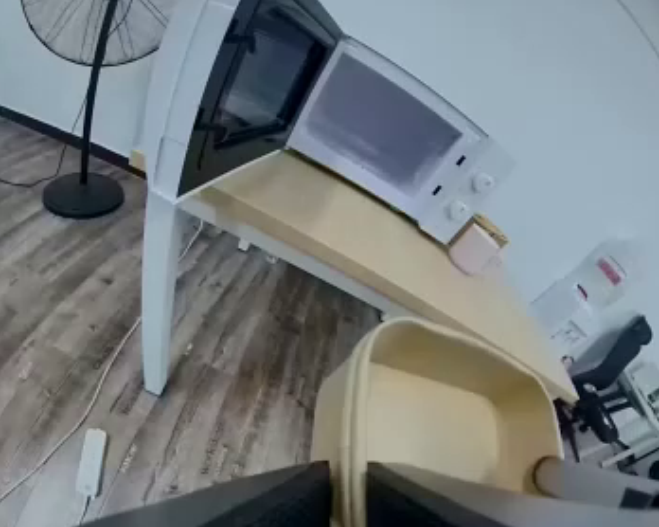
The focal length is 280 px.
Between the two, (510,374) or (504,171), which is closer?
(510,374)

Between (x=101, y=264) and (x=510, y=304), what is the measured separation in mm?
1498

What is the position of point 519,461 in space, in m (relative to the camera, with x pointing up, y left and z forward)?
(-0.125, -0.126, 0.135)

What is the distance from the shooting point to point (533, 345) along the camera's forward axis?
1.863 feet

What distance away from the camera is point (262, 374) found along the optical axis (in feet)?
3.42

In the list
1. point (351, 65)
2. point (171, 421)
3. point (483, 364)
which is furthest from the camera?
point (171, 421)

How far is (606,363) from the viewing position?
5.265 feet

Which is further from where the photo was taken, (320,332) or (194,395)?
(320,332)

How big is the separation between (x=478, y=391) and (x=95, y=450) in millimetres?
949

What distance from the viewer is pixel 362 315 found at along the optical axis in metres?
1.68

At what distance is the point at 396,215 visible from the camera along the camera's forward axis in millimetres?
696

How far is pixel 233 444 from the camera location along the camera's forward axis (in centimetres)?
78.6

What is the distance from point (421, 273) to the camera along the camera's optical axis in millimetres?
507

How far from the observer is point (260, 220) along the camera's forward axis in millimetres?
398

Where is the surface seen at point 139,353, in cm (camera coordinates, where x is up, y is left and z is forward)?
(-28.7, 66.4, 85.9)

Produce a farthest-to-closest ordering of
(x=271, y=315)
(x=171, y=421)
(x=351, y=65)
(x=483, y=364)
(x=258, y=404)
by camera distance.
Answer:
1. (x=271, y=315)
2. (x=258, y=404)
3. (x=171, y=421)
4. (x=351, y=65)
5. (x=483, y=364)

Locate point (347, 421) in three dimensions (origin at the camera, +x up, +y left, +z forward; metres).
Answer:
(-0.062, -0.007, 0.101)

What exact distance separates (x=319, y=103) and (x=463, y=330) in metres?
0.53

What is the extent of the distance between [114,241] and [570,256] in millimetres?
2485

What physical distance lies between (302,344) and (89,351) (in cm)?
84.5

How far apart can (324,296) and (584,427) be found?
2.27 metres

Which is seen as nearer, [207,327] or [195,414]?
[195,414]

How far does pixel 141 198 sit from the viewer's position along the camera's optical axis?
148.2 centimetres
